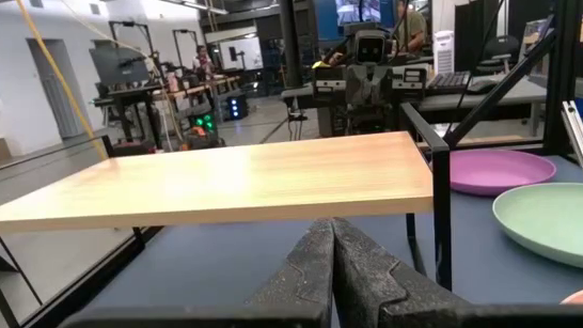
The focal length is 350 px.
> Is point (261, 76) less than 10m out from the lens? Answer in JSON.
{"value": true}
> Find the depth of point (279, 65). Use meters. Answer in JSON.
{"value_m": 4.557}
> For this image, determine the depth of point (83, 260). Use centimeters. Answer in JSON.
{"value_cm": 216.7}
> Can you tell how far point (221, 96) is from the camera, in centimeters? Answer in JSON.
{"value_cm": 445.7}
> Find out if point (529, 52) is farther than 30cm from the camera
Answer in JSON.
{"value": true}
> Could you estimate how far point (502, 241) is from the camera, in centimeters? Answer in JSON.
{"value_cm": 39.5}
